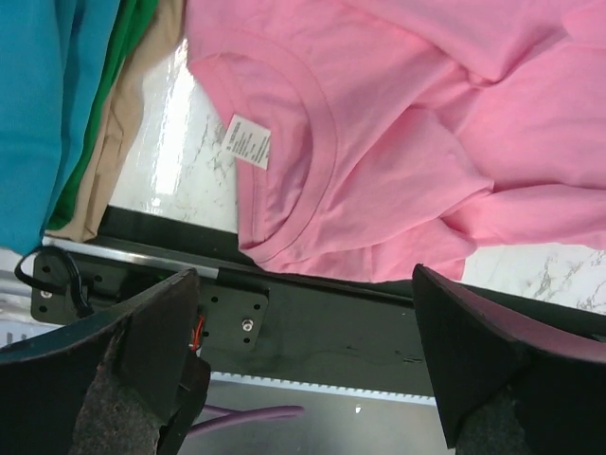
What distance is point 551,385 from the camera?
64 millimetres

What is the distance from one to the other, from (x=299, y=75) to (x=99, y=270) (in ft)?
0.763

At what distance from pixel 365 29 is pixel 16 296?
1.199 feet

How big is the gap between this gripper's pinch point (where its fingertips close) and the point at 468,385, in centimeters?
7.2

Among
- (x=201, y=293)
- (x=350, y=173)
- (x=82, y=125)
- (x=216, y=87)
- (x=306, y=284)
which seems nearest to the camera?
(x=82, y=125)

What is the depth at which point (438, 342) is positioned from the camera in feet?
0.394

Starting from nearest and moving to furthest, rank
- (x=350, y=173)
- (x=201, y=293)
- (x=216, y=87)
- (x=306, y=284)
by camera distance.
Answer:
1. (x=216, y=87)
2. (x=350, y=173)
3. (x=201, y=293)
4. (x=306, y=284)

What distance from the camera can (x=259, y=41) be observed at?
27.3cm

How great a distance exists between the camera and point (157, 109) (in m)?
0.281

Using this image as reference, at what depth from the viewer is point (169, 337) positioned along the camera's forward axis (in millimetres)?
117

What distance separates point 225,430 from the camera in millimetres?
425

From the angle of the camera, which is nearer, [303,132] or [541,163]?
[303,132]

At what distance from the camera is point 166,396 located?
0.376 ft

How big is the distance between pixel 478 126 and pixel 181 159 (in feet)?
0.841

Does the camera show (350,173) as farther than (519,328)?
Yes

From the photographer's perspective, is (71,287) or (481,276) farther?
(481,276)

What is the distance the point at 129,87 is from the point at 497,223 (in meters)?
0.342

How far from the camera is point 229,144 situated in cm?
29.8

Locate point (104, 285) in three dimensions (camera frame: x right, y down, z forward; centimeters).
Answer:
(-17.7, 4.9, 32.1)

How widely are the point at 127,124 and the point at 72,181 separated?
0.056 meters

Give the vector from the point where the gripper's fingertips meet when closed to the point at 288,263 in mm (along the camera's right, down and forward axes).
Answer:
(-17, 13, 191)

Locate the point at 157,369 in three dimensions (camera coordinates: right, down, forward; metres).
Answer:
(-0.044, 0.041, 0.108)

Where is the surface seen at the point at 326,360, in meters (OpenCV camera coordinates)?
(0.019, 0.142, 0.400)

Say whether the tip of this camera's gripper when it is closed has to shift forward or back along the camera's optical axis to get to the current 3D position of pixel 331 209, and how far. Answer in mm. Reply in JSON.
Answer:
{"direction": "forward", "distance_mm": 163}

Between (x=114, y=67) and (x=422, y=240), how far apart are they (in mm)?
259

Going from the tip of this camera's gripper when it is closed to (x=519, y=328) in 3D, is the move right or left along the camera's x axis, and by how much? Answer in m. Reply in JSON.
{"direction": "right", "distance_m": 0.051}

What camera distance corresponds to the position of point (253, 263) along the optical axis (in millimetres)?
354
